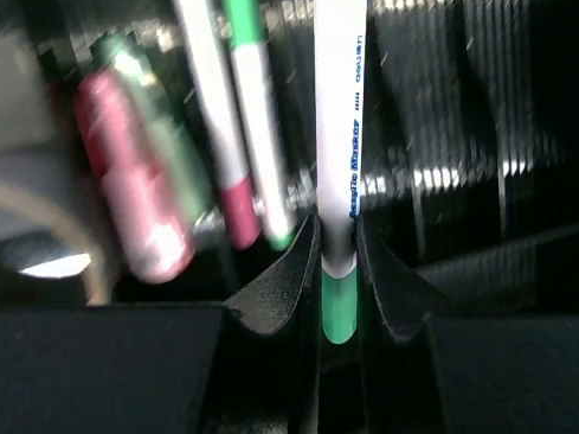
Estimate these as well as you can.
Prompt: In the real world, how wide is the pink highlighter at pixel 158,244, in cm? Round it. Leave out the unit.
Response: 2

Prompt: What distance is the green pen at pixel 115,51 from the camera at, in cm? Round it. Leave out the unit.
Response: 18

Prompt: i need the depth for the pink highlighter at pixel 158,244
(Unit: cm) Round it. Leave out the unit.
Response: 19

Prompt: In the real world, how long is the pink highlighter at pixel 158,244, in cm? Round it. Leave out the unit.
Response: 9

